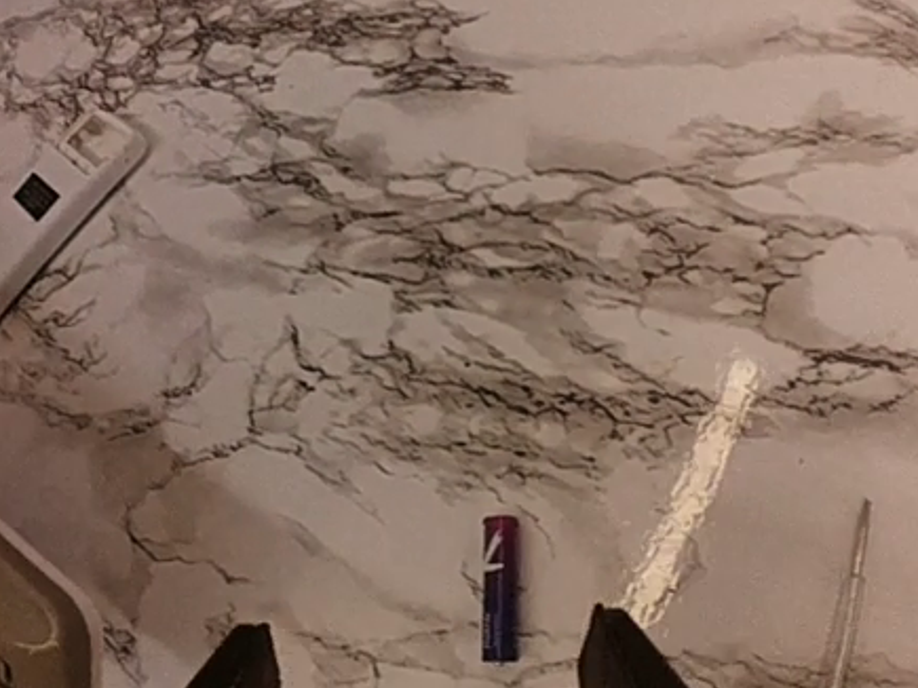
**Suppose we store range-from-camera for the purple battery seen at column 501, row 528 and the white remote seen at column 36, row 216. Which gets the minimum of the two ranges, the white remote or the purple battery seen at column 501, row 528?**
the purple battery

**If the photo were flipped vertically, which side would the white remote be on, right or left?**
left

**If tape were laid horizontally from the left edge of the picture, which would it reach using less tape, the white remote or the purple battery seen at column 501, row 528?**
the white remote

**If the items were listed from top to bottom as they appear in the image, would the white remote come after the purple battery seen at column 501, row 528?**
no

